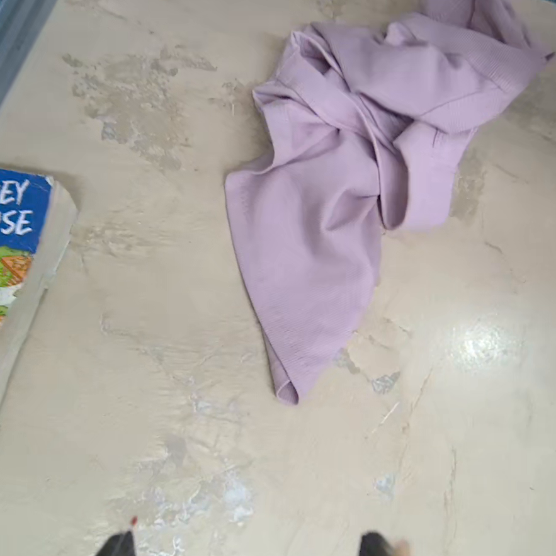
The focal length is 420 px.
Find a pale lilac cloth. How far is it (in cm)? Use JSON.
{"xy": [376, 106], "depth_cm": 37.7}
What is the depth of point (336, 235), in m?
0.361
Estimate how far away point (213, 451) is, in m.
0.302
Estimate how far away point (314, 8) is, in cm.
43.2
